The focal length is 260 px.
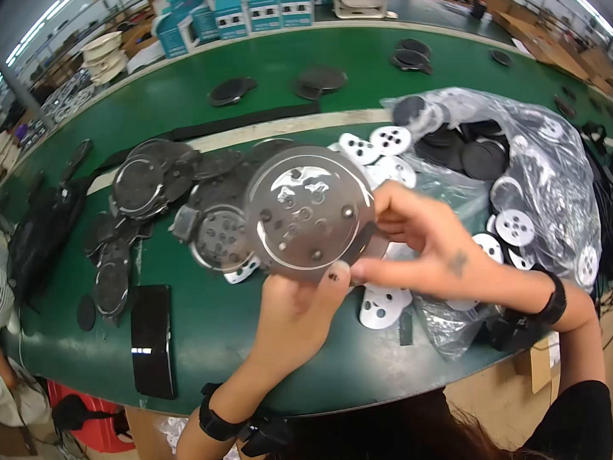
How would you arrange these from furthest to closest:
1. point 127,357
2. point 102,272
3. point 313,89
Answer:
1. point 313,89
2. point 102,272
3. point 127,357

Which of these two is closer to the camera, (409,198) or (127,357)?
(409,198)

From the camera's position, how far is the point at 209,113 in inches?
28.42

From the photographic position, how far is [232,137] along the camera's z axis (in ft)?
1.321

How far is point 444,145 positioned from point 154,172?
430 millimetres

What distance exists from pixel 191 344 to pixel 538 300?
1.264ft

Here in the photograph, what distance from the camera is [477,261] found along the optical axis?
15.4 cm

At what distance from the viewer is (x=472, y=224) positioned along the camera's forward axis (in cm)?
31.1

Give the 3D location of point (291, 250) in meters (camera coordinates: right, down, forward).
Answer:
(-0.010, 0.014, 0.175)

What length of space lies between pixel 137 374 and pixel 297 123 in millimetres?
455

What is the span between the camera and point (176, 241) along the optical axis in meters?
0.334

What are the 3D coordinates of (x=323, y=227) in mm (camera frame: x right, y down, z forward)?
(12, -2, 172)

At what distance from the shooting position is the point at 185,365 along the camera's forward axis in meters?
0.268

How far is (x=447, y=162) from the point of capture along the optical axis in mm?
340

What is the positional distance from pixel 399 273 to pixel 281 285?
0.081 meters

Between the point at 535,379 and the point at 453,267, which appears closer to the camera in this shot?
the point at 453,267

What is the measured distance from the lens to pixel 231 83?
45.7 cm

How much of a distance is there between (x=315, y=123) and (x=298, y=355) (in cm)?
34.9

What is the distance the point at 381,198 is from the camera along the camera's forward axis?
0.164 meters

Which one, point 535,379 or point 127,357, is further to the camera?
point 535,379

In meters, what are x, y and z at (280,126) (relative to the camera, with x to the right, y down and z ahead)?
(-0.044, -0.170, 0.402)

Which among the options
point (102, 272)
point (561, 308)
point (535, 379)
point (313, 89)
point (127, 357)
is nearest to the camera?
point (561, 308)

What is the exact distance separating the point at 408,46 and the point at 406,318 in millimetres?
603
